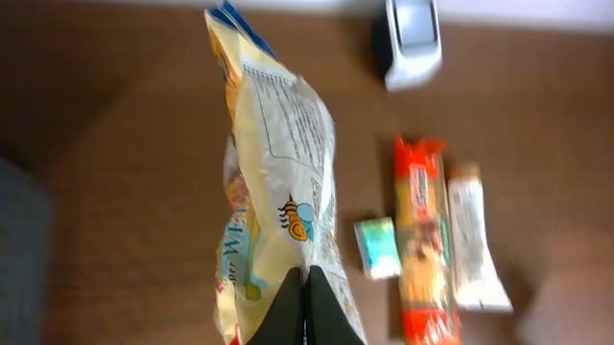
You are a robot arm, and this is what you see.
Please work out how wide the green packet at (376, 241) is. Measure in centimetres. 5.0 centimetres
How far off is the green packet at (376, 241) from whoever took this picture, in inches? 17.3 inches
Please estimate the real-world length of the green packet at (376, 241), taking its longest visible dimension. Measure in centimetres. 8.0 centimetres
